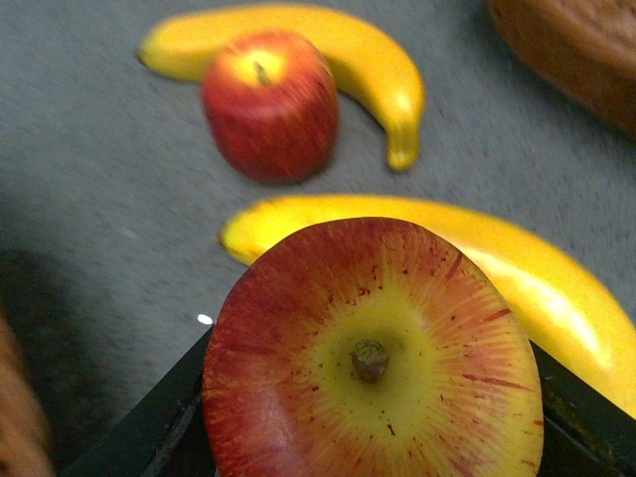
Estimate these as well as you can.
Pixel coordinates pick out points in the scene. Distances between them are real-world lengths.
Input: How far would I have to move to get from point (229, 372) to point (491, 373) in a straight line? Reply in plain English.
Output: Point (491, 373) lies at a distance from point (229, 372) of about 4.4 centimetres.
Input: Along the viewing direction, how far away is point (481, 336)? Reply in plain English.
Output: Point (481, 336) sits 6.7 centimetres from the camera.
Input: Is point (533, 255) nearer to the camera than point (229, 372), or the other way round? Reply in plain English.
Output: Out of point (229, 372) and point (533, 255), closest to the camera is point (229, 372).
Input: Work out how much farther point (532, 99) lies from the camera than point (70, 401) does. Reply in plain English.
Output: How much farther point (532, 99) is than point (70, 401) from the camera: 6.8 centimetres.
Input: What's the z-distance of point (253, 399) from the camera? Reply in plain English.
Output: The range from the camera to point (253, 399) is 6.5 centimetres.
